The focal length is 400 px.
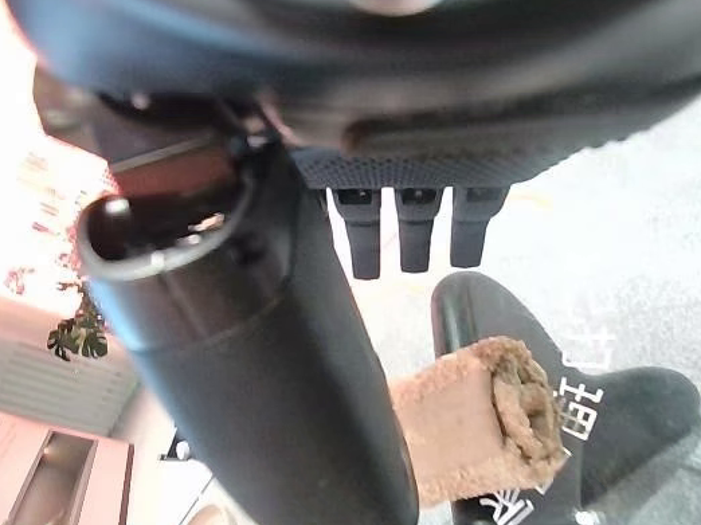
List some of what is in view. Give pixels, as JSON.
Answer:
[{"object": "cloth", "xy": [473, 419]}]

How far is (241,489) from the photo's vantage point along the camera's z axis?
0.075 metres

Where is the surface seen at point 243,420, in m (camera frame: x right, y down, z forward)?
(-0.017, 0.025, 0.065)

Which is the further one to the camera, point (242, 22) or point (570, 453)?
point (570, 453)

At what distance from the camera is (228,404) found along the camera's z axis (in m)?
0.063

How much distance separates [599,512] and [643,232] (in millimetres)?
386

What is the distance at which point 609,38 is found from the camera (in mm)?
43

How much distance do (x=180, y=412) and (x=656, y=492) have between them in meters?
0.539

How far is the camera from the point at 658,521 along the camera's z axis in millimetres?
386

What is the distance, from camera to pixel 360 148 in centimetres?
6.1

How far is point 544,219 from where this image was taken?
30.12 inches

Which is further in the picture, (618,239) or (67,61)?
(618,239)

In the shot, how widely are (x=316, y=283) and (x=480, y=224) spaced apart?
75mm

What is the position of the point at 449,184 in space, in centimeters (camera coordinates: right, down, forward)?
(1.9, -1.5, 8.0)

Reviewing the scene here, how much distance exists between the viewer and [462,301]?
32.5 centimetres

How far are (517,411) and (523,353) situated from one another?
3.5 cm

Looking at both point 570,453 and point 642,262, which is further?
point 642,262

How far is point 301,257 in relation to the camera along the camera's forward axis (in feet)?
0.202
